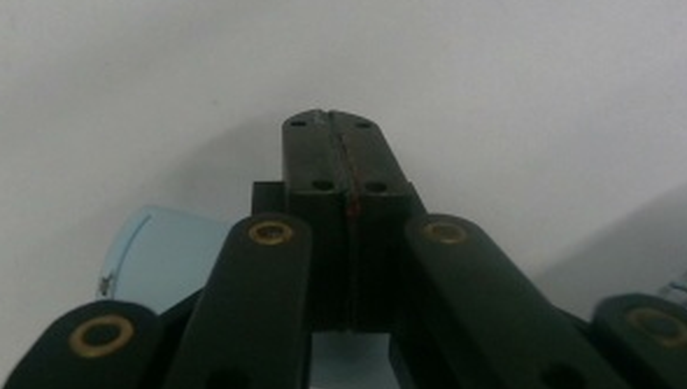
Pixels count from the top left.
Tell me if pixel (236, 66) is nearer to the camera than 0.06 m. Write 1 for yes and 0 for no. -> 0
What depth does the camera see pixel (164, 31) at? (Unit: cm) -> 12.3 cm.
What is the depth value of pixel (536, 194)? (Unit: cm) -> 12.4 cm.
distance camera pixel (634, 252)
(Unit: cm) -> 12.4 cm.
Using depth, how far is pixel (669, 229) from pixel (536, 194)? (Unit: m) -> 0.032 m.
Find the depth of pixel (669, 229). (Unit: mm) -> 125 mm.
